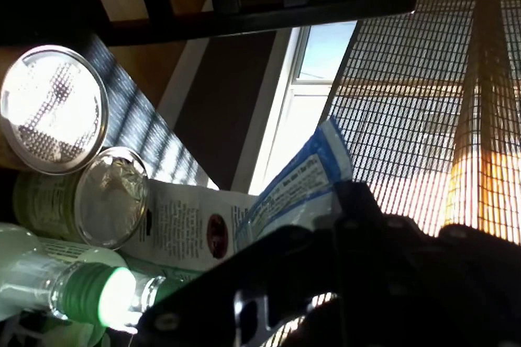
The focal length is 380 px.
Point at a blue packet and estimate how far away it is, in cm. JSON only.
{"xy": [295, 199], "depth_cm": 17.8}
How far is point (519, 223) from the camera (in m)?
1.18
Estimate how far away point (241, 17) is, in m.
0.71
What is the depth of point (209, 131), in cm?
156.9
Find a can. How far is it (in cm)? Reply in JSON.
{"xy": [25, 97], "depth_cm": 23.2}
